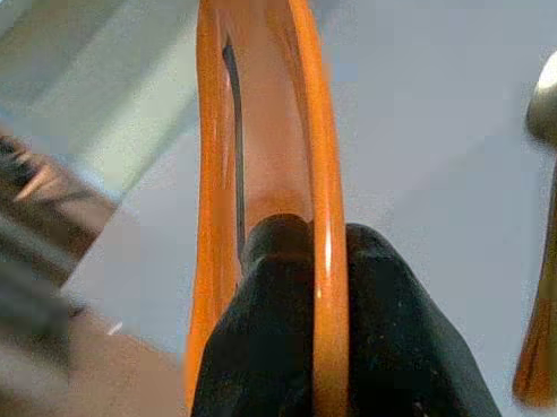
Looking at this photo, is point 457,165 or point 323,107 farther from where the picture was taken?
Checking point 457,165 against point 323,107, the farther from the camera turns out to be point 457,165.
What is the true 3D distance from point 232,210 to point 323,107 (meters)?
The 3D distance between point 232,210 and point 323,107 comes to 0.131 metres.
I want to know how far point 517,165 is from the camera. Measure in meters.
The camera sees point 517,165 at a depth of 0.242 metres.
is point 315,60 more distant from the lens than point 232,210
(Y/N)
N
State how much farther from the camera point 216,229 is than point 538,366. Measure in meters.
Along the viewing axis, point 216,229 lies beyond point 538,366 by 0.047 metres.
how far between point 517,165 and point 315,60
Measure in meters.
The 3D distance between point 517,165 and point 315,60 comes to 0.206 metres.
